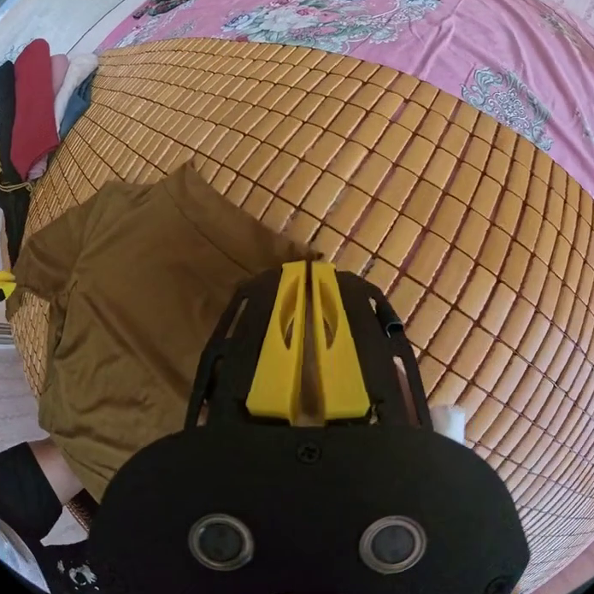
Input: Of the two, the spot at (132, 320) and the spot at (502, 408), which is closest to the camera?
Output: spot at (502, 408)
Input: I'd like the distance from the camera to the spot at (341, 256). Answer in m.
Output: 0.165
Input: How far off is the spot at (132, 320) from the spot at (459, 268)? Answer in m.
Output: 0.288
Input: As seen in the photo, which lies farther from the camera: the spot at (246, 408) or the spot at (147, 353)?
Output: spot at (147, 353)
Input: Tell me the distance between the camera and the spot at (150, 101). Answer in m.
Output: 0.233
